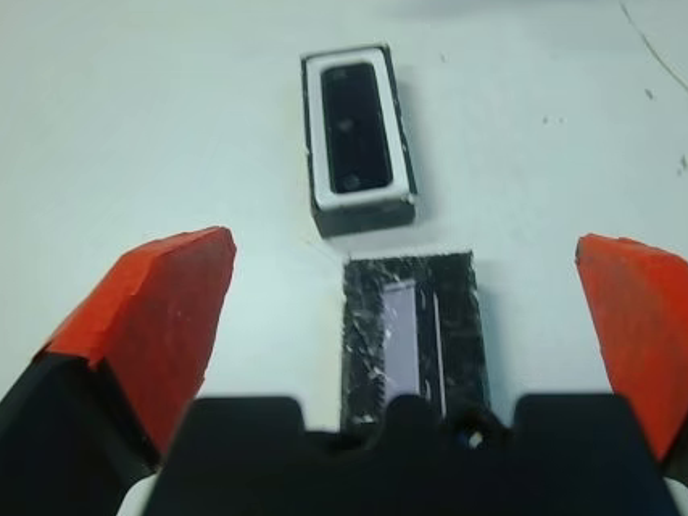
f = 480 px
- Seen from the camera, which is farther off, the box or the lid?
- the box
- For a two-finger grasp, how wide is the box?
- 5.0 cm
